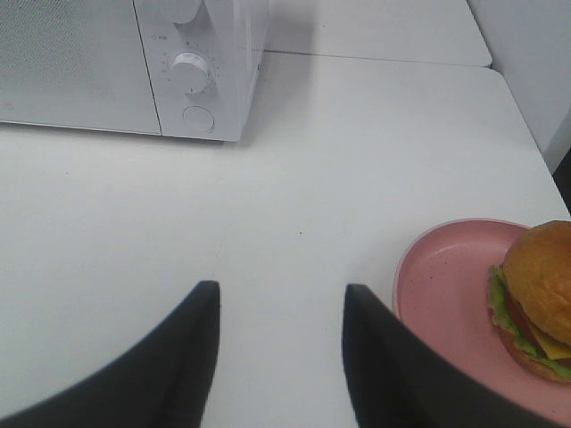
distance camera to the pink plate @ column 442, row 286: 38.7 cm
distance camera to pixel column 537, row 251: 30.9 cm
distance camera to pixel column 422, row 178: 49.4 cm
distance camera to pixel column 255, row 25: 55.2 cm
